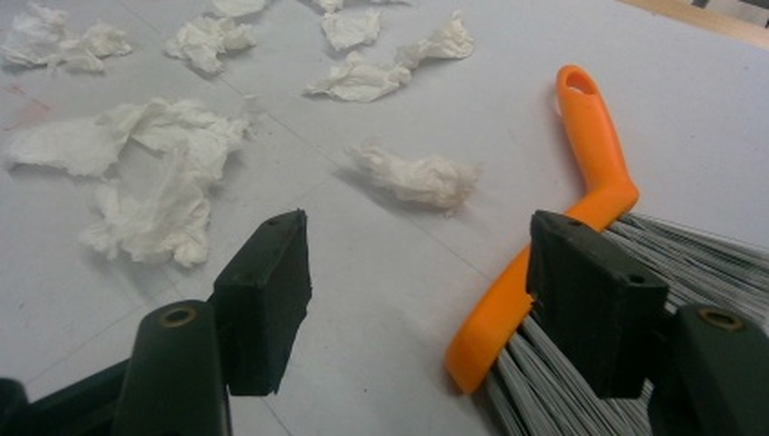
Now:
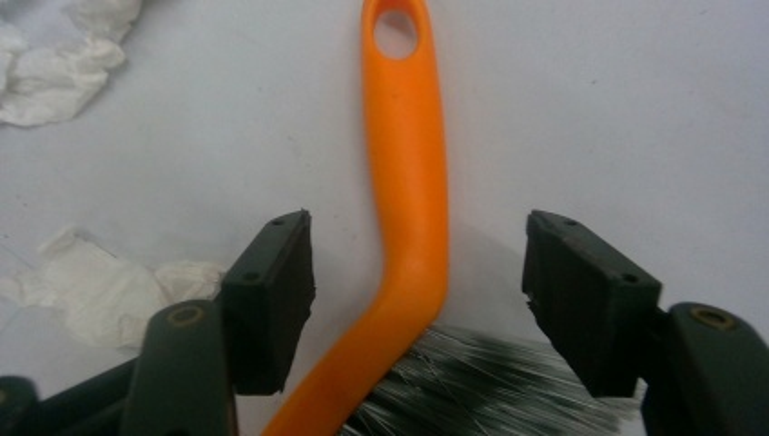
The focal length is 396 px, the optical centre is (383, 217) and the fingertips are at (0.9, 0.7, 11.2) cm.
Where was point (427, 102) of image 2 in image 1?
[604, 117]
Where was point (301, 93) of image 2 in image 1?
[514, 114]
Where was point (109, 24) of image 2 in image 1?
[412, 61]
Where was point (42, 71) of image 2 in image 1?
[369, 73]
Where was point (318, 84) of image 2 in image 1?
[524, 112]
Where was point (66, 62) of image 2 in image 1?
[383, 73]
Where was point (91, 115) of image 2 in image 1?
[381, 102]
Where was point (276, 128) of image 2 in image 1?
[500, 125]
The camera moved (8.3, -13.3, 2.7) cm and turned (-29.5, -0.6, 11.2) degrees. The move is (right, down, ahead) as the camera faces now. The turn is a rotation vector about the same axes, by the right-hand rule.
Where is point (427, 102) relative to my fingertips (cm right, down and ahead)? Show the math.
Match in image 1: (604, 117)
Lens distortion: small
With the camera's turn undone = (604, 117) rotated by (29.5, 0.6, -11.2) degrees = (638, -231)
Shift in y = -231 - 102 = -333 px
Pixels from centre = -231 - 217 = -448 px
Depth = (focal length · move down - pixels from centre · move ahead) / shift = (396 · (-13.3) - (-448) · 2.7) / (-333) = (-5266.8 - (-1209.6)) / (-333) = -4057.2 / (-333) = 12.2 cm
Right of the camera = (x - centre x) · depth / focal length = (427 - 383) · 12.2 / 396 = 1.4 cm
Down from the camera = (y - centre y) · depth / focal length = (102 - 217) · 12.2 / 396 = -3.5 cm
Offset = (right, down, depth) - fingertips = (1.4, -3.5, 12.2) - (0.9, 0.7, 11.2) = (0.5, -4.2, 1.0) cm
Is that point where the fingertips would close? no
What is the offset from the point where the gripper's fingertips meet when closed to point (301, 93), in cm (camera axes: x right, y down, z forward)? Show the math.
Match in image 1: (514, 114)
Lens distortion: small
With the camera's turn undone = (514, 114) rotated by (29.5, 0.6, -11.2) degrees = (512, -205)
Shift in y = -205 - 93 = -298 px
Pixels from centre = -205 - 217 = -422 px
Depth = (focal length · move down - pixels from centre · move ahead) / shift = (396 · (-13.3) - (-422) · 2.7) / (-298) = (-5266.8 - (-1139.4)) / (-298) = -4127.4 / (-298) = 13.9 cm
Right of the camera = (x - centre x) · depth / focal length = (301 - 383) · 13.9 / 396 = -2.9 cm
Down from the camera = (y - centre y) · depth / focal length = (93 - 217) · 13.9 / 396 = -4.4 cm
Offset = (right, down, depth) - fingertips = (-2.9, -4.4, 13.9) - (0.9, 0.7, 11.2) = (-3.8, -5.1, 2.7) cm
Is that point where the fingertips would close? no
